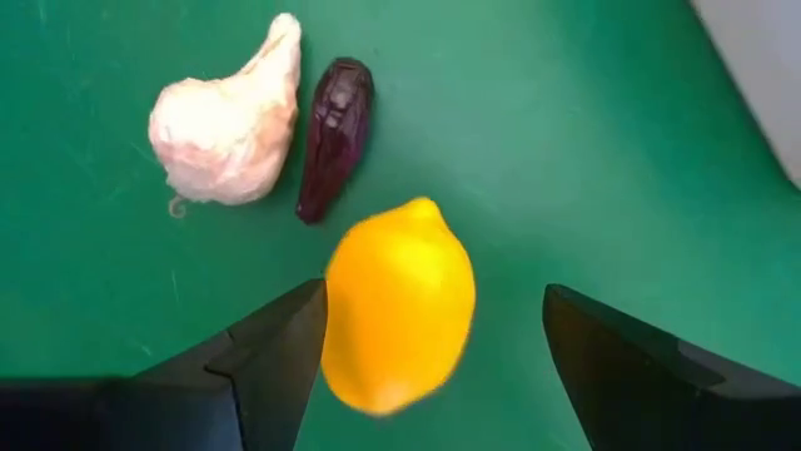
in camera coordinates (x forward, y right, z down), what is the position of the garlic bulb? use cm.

12.0, -5.2, -3.2

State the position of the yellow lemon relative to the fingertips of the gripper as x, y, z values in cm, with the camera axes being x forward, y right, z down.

0.2, -1.1, 0.4

